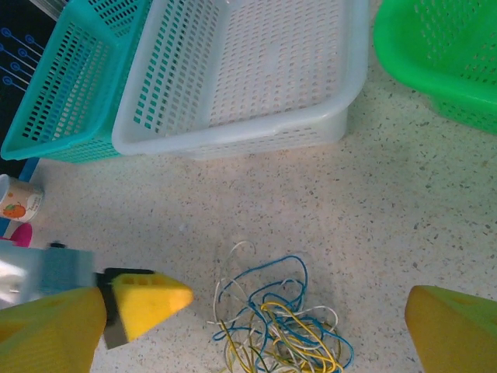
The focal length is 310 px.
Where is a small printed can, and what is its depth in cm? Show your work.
Pixel: (21, 197)
Edges: (10, 219), (23, 181)
Size in the image = √((23 − 10)² + (219 − 181)²) = 40 px
True size ≈ 7.0 cm
Depth = focal length × true size / size in the image = 310 × 7.0 / 40 = 54.2 cm
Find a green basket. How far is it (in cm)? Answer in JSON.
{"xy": [436, 44], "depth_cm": 25.0}
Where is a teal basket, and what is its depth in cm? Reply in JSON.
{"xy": [64, 118], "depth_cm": 54.5}
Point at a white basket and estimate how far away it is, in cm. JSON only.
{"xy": [238, 77], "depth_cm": 40.9}
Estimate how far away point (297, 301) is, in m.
0.274
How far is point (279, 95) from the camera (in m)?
0.363
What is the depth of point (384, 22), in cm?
21.5
